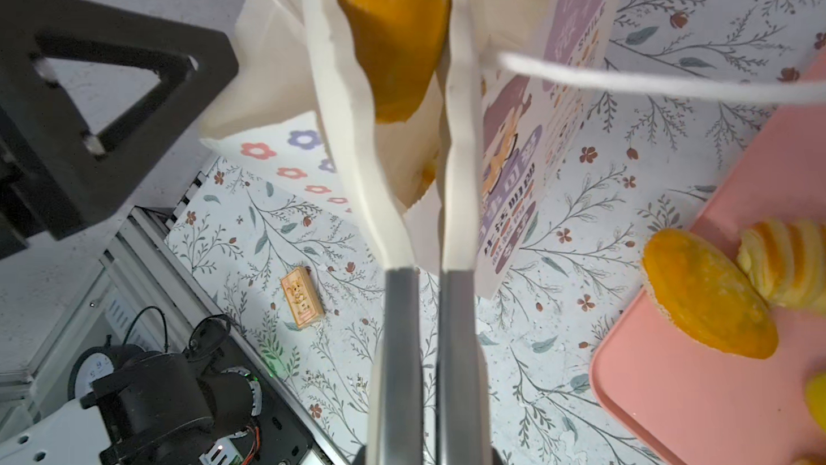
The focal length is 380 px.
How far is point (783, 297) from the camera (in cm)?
28.3
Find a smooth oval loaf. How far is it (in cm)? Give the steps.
Location: (706, 297)
Endpoints: (681, 329), (737, 268)
Apparent size = √((737 - 681)² + (329 - 268)²) = 83 px
Physical size ≈ 5.9 cm
Depth = focal length × physical size / apparent size = 380 × 5.9 / 83 = 27.0 cm
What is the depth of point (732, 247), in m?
0.324
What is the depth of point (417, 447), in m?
0.066
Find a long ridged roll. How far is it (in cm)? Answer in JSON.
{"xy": [819, 266], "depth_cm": 26.8}
